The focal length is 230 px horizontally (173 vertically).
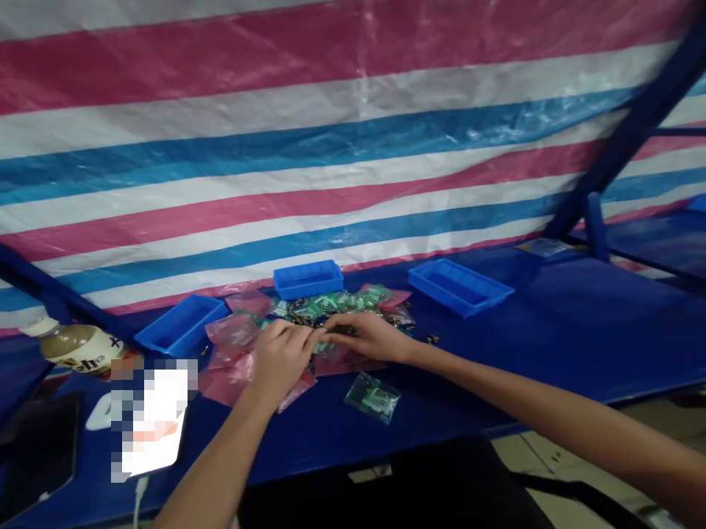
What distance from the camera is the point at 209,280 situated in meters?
0.491

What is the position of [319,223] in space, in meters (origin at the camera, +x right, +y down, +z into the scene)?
(-0.081, -0.125, 0.529)

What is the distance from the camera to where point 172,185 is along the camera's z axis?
357 millimetres

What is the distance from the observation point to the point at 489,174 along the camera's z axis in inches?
21.54

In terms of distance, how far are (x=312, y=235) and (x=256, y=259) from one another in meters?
0.155

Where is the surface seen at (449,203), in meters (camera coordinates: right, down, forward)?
(0.208, -0.182, 0.574)

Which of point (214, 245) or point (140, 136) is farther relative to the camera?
point (214, 245)

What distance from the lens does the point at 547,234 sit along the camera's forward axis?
28.01 inches

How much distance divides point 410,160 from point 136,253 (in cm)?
57.4

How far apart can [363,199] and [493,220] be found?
1.085 feet

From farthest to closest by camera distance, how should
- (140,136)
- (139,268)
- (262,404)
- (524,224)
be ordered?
(524,224), (139,268), (140,136), (262,404)

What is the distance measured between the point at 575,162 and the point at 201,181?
0.739 meters

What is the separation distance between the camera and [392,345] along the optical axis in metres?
0.306

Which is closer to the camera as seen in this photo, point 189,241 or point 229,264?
point 189,241

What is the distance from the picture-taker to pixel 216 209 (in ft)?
1.347

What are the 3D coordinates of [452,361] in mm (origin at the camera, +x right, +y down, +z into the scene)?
(117, 157, 309)

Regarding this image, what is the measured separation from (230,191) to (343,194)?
220mm

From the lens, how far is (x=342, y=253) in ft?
1.916

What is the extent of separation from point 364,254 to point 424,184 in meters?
0.231

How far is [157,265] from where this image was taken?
16.94 inches

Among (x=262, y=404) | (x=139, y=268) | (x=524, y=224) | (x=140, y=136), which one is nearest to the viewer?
(x=262, y=404)

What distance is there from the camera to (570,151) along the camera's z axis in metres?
0.544

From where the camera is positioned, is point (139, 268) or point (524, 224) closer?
point (139, 268)
